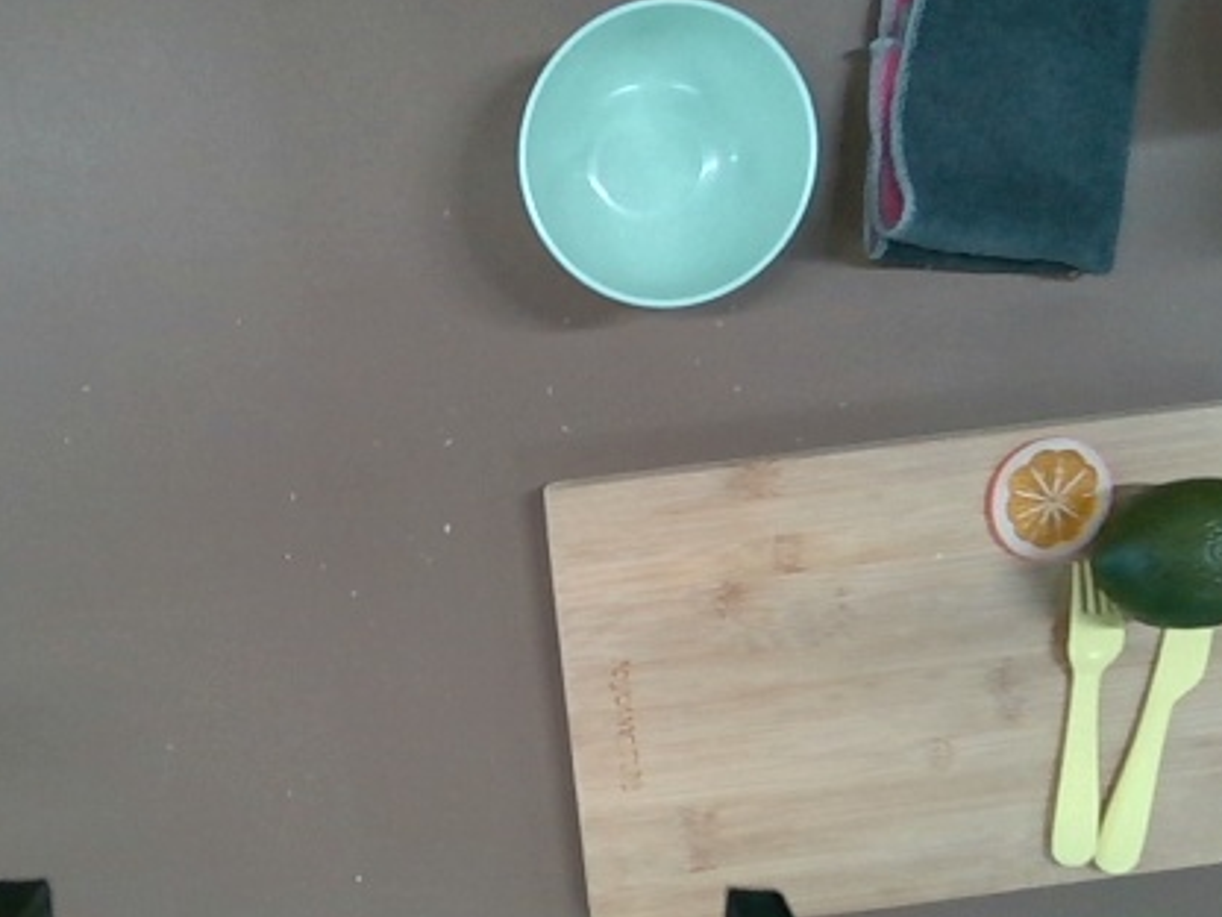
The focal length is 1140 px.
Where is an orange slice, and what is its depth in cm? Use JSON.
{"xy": [1050, 495], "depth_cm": 52.1}
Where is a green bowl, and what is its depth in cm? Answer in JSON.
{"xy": [665, 130], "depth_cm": 48.7}
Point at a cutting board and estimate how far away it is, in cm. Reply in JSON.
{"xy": [815, 671], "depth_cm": 54.3}
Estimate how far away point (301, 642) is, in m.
0.552
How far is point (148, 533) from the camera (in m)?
0.539
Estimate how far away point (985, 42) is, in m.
0.478
